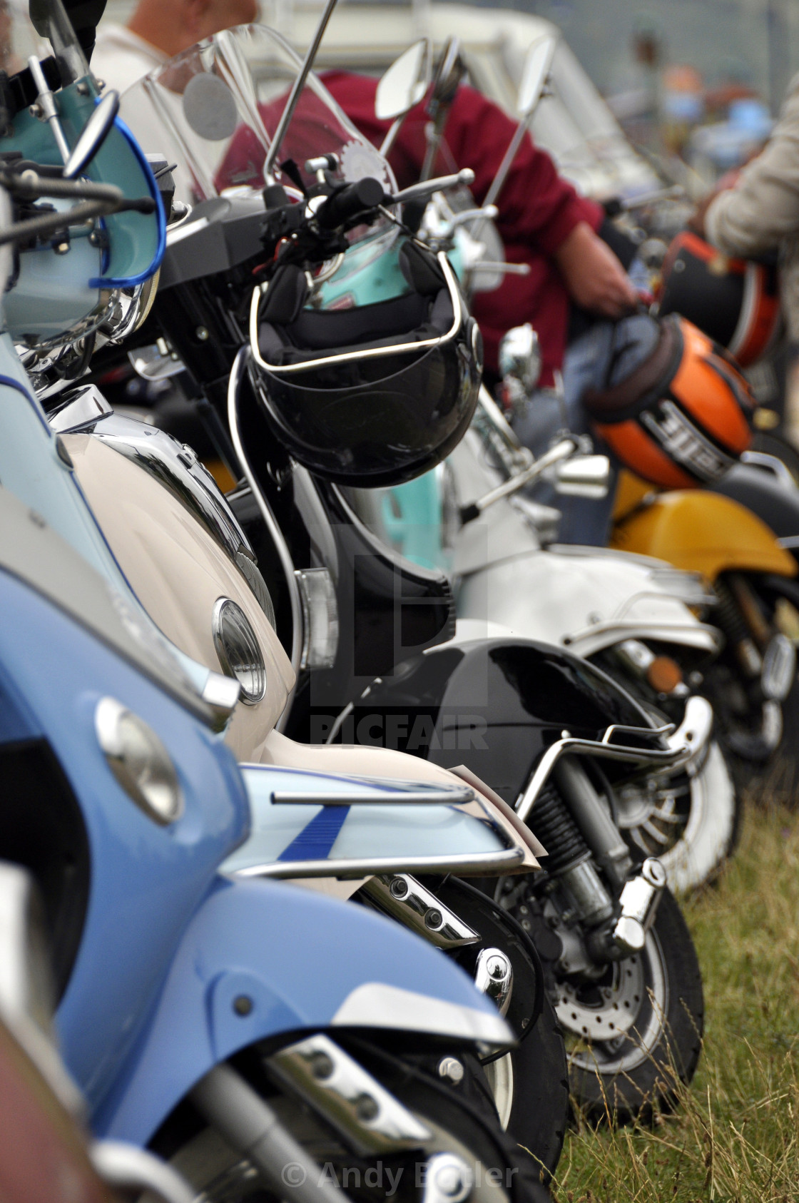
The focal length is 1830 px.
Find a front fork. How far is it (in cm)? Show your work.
Position in the image: (592, 876)
Endpoints: (561, 760), (614, 960)
Apparent size = sqrt((614 - 561)^2 + (960 - 760)^2) = 207 px
Real size ≈ 25.2 cm
Distance from the camera = focal length * real size / apparent size = 1830 * 25.2 / 207 = 222.8 cm
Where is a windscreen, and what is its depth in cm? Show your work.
Position in the image: (242, 117)
Endpoints: (124, 93), (384, 160)
Apparent size = sqrt((384 - 124)^2 + (160 - 93)^2) = 268 px
Real size ≈ 35.0 cm
Distance from the camera = focal length * real size / apparent size = 1830 * 35.0 / 268 = 239.0 cm
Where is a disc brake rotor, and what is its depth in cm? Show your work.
Position in the image: (616, 1013)
Endpoints: (576, 1066), (662, 953)
Apparent size = sqrt((662 - 576)^2 + (1066 - 953)^2) = 142 px
Real size ≈ 18.0 cm
Distance from the camera = focal length * real size / apparent size = 1830 * 18.0 / 142 = 232.0 cm
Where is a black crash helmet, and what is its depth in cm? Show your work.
Position in the image: (368, 371)
Endpoints: (260, 392), (481, 352)
Apparent size = sqrt((481 - 260)^2 + (392 - 352)^2) = 225 px
Real size ≈ 27.0 cm
Distance from the camera = focal length * real size / apparent size = 1830 * 27.0 / 225 = 219.6 cm
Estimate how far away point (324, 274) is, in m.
2.295
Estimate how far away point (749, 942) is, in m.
2.790
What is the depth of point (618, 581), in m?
2.880
